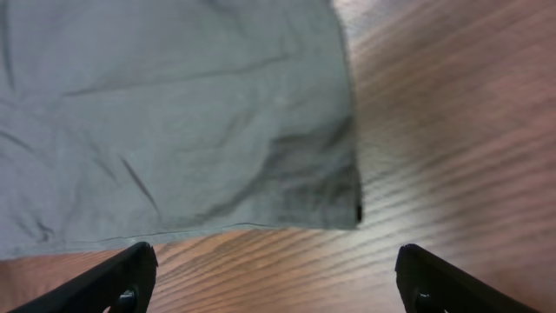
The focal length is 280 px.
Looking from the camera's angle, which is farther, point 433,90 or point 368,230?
point 368,230

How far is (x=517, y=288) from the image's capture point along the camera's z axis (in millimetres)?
179

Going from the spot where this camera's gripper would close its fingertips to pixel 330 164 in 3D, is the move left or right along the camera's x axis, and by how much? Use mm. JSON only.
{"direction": "right", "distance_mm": 36}

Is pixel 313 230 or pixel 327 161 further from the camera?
pixel 313 230

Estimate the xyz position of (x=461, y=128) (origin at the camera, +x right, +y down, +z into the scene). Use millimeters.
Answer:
(104, -15, 156)

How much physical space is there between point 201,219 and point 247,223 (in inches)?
1.63

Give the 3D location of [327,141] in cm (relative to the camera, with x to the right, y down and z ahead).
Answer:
(3.3, -0.9, 18.1)

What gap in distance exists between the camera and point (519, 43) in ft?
0.445

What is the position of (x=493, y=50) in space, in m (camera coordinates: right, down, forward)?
(0.109, -0.052, 0.140)

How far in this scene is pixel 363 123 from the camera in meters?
0.171

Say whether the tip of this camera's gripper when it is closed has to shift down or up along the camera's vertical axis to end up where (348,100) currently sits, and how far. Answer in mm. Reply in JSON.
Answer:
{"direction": "up", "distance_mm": 68}

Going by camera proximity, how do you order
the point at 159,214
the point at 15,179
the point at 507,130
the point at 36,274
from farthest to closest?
1. the point at 36,274
2. the point at 15,179
3. the point at 159,214
4. the point at 507,130

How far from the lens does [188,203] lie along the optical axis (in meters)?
0.233

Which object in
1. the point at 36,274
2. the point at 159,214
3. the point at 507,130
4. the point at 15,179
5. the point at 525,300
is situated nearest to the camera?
the point at 507,130

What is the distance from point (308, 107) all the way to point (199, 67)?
0.256 feet

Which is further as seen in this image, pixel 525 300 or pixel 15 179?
pixel 15 179

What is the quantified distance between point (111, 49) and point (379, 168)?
0.204 m

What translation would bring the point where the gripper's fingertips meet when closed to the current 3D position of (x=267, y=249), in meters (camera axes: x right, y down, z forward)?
(-0.007, 0.041, 0.132)

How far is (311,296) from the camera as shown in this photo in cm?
23.1

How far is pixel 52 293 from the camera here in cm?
6.0

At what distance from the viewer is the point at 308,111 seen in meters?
0.177

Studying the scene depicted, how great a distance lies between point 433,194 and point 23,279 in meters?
0.480

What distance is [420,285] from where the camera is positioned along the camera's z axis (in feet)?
0.261

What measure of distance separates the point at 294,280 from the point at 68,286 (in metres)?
0.193

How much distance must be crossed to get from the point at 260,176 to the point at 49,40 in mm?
194

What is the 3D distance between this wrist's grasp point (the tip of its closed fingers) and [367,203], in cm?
11.2

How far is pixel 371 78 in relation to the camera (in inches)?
6.31
